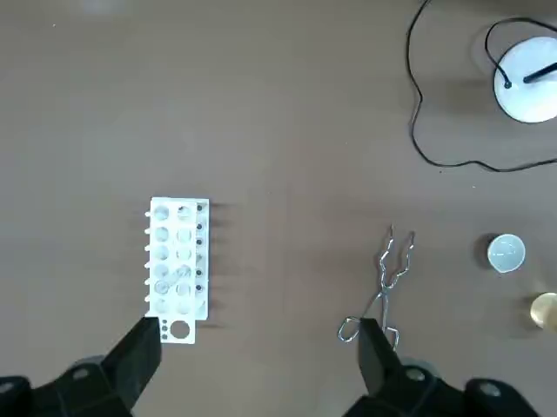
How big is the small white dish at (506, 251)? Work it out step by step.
Physical span ≈ 6.8 cm
Edge pixels: (506, 234), (506, 272)
Span in the image = 272 − 234 = 38 px
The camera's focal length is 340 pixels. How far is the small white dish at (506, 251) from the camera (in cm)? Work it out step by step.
Depth = focal length × physical span / span in the image = 340 × 6.8 / 38 = 60.8 cm
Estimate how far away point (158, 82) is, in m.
0.58
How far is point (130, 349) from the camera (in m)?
0.11
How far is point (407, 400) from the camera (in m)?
0.08
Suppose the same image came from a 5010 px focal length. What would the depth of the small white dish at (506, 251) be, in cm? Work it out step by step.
Depth = focal length × physical span / span in the image = 5010 × 6.8 / 38 = 896.5 cm
